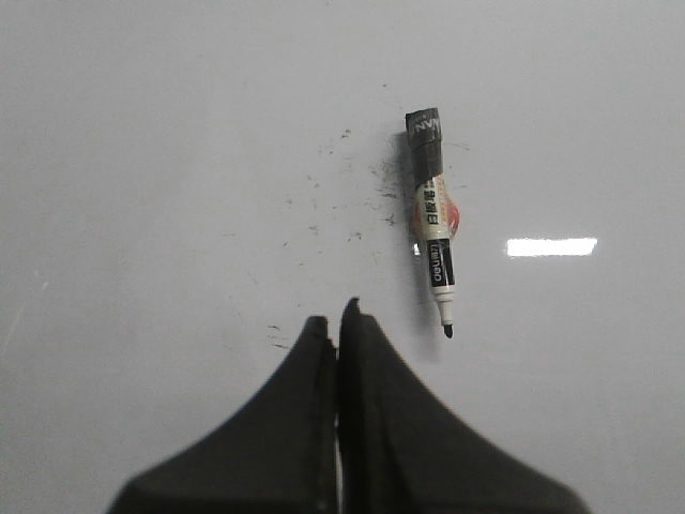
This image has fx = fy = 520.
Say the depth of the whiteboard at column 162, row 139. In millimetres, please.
Approximately 358 millimetres.
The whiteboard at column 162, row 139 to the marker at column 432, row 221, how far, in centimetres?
Approximately 19.1 centimetres.
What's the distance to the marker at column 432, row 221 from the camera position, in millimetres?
Approximately 314 millimetres.
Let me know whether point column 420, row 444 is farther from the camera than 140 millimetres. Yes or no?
No.
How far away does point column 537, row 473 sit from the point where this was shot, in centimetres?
Approximately 6.4 centimetres.
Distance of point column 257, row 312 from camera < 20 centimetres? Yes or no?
No.
